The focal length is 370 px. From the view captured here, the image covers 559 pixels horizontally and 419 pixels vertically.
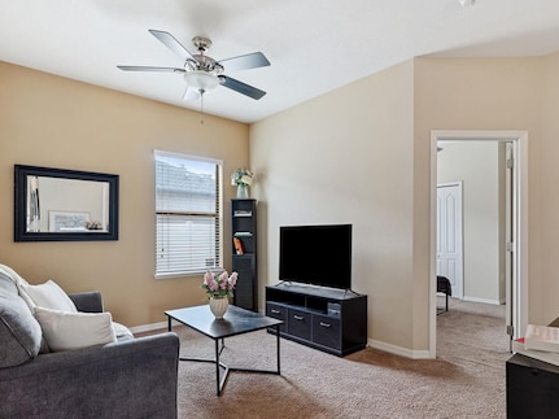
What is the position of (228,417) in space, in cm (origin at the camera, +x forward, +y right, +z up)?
(241, -32, -137)

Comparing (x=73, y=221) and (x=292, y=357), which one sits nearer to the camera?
(x=292, y=357)

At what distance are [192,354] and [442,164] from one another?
5458 millimetres

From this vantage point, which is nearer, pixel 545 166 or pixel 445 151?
pixel 545 166

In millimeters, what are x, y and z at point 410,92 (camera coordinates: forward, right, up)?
(3443, 1260, 1103)

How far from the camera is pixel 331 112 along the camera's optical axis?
170 inches

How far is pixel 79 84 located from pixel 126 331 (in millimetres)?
2845

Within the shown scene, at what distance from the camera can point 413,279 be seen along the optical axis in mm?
3339

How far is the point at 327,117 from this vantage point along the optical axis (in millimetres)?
4360

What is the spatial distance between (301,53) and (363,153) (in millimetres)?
1165

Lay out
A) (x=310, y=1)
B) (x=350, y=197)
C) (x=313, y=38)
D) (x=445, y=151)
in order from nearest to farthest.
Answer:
(x=310, y=1) → (x=313, y=38) → (x=350, y=197) → (x=445, y=151)

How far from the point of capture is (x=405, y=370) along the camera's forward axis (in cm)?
302

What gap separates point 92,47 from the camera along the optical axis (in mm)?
3520

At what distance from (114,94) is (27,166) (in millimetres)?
1219

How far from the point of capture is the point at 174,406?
84.5 inches

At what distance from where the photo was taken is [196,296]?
4.96 meters

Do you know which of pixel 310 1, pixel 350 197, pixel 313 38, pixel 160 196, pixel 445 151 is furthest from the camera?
pixel 445 151

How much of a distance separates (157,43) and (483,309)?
18.1 feet

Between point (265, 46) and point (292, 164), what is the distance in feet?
5.70

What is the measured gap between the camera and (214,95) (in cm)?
452

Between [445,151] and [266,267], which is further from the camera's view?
[445,151]

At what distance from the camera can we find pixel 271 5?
9.00 ft

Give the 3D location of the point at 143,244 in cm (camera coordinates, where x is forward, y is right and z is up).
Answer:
(463, -160, -43)
